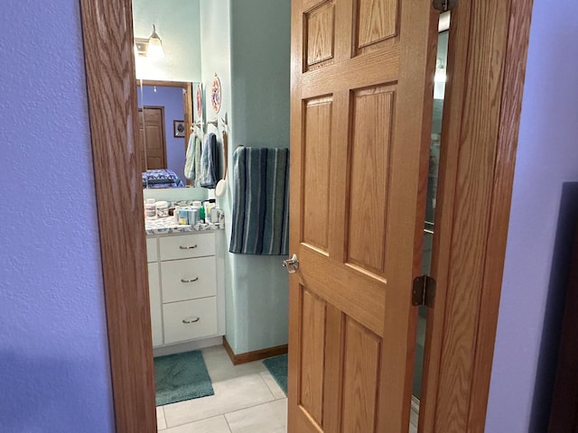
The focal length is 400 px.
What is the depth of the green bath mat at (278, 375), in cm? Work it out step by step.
Edge pixels: (285, 353), (285, 395)
True size ≈ 26.2 cm
Apparent size = 395 - 353 = 42 px
Distance = focal length × true size / apparent size = 400 × 26.2 / 42 = 249.5 cm
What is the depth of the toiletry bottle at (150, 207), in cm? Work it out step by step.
Edge pixels: (149, 198), (150, 218)
True size ≈ 13.7 cm
Apparent size = √((150 - 149)² + (218 - 198)²) = 20 px
Distance = focal length × true size / apparent size = 400 × 13.7 / 20 = 274.0 cm
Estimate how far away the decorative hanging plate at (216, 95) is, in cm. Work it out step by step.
Edge pixels: (215, 73), (215, 113)
True size ≈ 26.1 cm
Apparent size = 113 - 73 = 40 px
Distance = focal length × true size / apparent size = 400 × 26.1 / 40 = 261.0 cm
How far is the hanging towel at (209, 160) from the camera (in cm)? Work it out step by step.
Edge pixels: (211, 132), (208, 188)
True size ≈ 37.7 cm
Apparent size = √((211 - 208)² + (188 - 132)²) = 56 px
Distance = focal length × true size / apparent size = 400 × 37.7 / 56 = 269.3 cm
